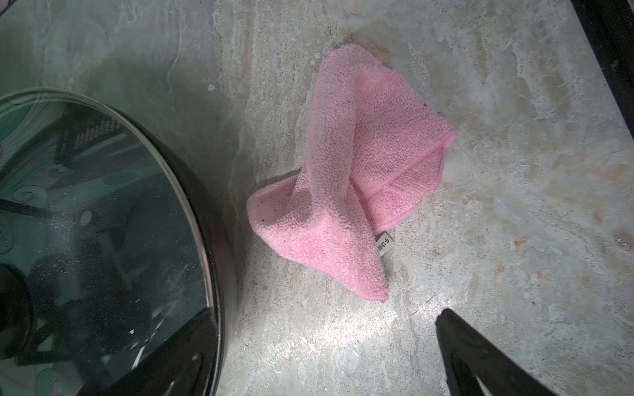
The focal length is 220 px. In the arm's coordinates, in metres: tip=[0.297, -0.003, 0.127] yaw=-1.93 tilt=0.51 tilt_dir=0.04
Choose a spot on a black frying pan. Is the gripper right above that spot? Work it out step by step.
Black frying pan: pixel (213, 240)
Where the gripper would land: (345, 268)
Offset right in the picture ~ -0.098 m
Offset up in the picture ~ 0.020 m
Picture right, in the arm's axes = (cos(yaw), sin(yaw)) = (cos(-1.93), sin(-1.93)) = (-0.352, -0.936)
Picture up, in the arm's axes = (-sin(yaw), cos(yaw)) = (0.936, -0.352)
Move = offset right * picture right + offset up * picture up = -0.098 * (-0.352, -0.936) + 0.020 * (0.936, -0.352) = (0.053, 0.085) m
New position = tip + move = (0.297, -0.003) + (0.053, 0.085) = (0.350, 0.082) m
Length of the move = sqrt(0.053**2 + 0.085**2) = 0.100 m
Lined up (within 0.02 m)? 0.100 >= 0.02, so no
